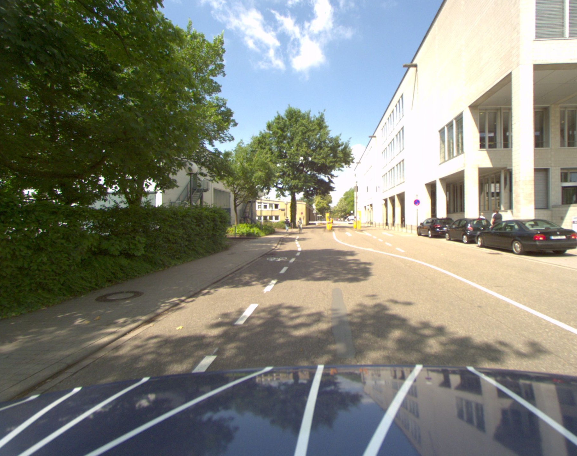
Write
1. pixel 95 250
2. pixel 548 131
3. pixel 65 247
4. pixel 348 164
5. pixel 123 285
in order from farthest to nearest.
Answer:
pixel 348 164 > pixel 548 131 > pixel 123 285 > pixel 95 250 > pixel 65 247

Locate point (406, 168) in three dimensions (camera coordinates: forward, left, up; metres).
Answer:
(34.31, -14.77, 7.38)

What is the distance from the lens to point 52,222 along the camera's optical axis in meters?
6.05

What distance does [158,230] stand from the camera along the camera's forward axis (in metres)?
9.26

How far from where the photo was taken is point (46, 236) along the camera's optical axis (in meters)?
5.79

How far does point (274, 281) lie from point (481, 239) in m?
11.2

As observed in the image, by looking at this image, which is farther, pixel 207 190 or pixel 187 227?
pixel 207 190

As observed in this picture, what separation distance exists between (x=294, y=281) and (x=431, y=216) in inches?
965

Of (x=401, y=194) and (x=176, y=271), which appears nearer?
(x=176, y=271)

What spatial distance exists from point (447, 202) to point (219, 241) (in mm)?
25679

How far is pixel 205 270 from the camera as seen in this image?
9824mm

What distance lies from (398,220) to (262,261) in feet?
108

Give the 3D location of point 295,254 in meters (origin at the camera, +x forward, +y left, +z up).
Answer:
(13.40, -0.43, -1.21)

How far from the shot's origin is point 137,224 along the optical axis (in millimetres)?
8500

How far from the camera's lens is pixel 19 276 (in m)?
5.35

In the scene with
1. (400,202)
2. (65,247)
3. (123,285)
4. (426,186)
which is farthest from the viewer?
(400,202)

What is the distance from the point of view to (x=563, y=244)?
935 centimetres

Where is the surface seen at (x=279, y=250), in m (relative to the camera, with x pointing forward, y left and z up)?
(15.20, 0.36, -1.17)

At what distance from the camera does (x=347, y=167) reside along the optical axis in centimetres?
4502

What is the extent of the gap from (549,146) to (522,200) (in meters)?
8.94

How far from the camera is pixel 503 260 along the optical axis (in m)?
10.4

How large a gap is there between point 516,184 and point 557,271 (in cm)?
751

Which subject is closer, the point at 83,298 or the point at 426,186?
the point at 83,298
